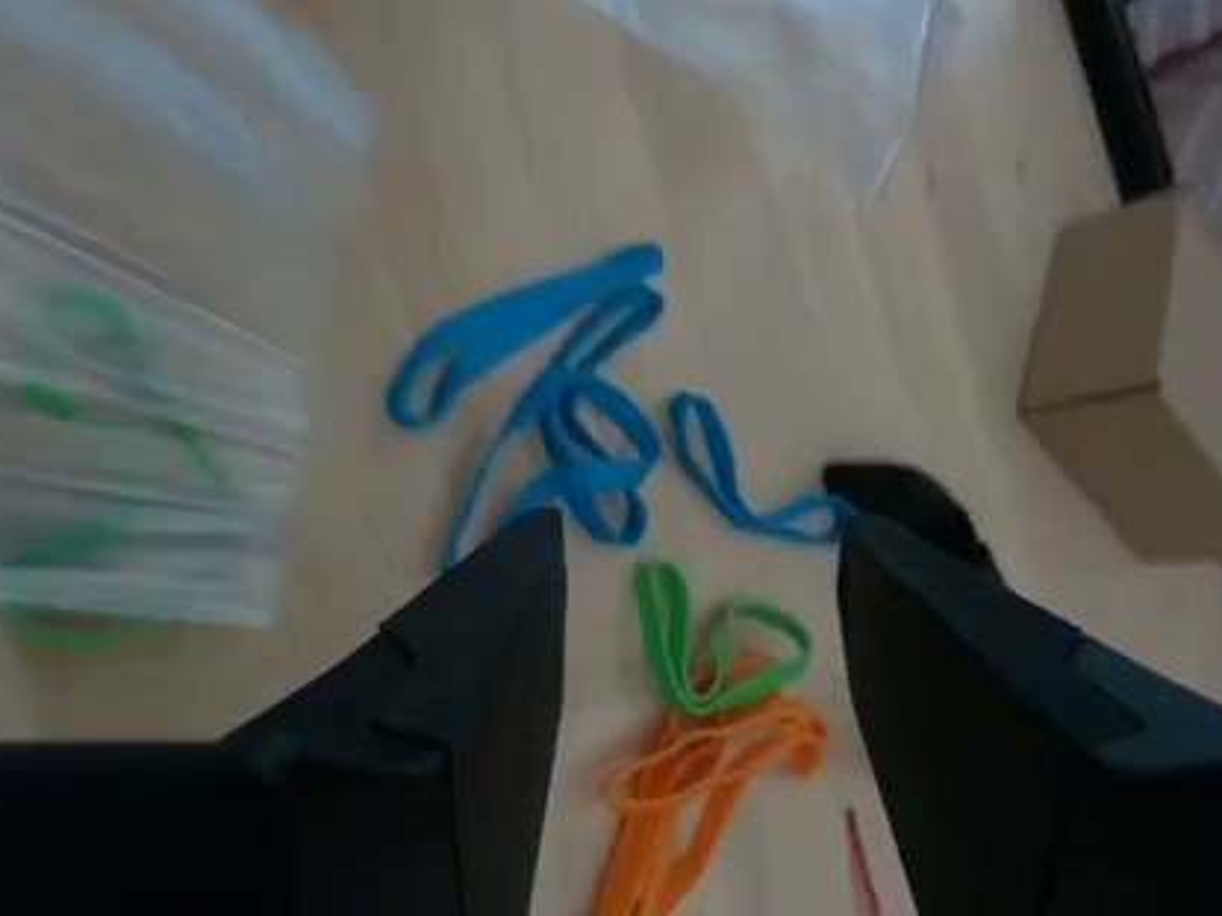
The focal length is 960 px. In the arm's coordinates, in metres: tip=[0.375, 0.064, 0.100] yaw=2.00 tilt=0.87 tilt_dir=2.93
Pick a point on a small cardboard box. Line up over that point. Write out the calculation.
Small cardboard box: pixel (1158, 369)
Where the gripper would land: (351, 608)
Gap right in the picture: about 0.260 m
Gap up in the picture: about 0.088 m
Picture right, in the arm's axes = (cos(yaw), sin(yaw)) = (cos(2.00), sin(2.00)) = (-0.416, 0.909)
Picture up, in the arm's axes = (-sin(yaw), cos(yaw)) = (-0.909, -0.416)
Move = gap right * picture right + gap up * picture up = 0.260 * (-0.416, 0.909) + 0.088 * (-0.909, -0.416) = (-0.188, 0.200) m
Target = tip + move = (0.375, 0.064) + (-0.188, 0.200) = (0.187, 0.264) m
Distance to move = sqrt((-0.188)^2 + 0.200^2) = 0.274 m
Lined up before the move (within 0.02 m)? 0.274 >= 0.02, so no
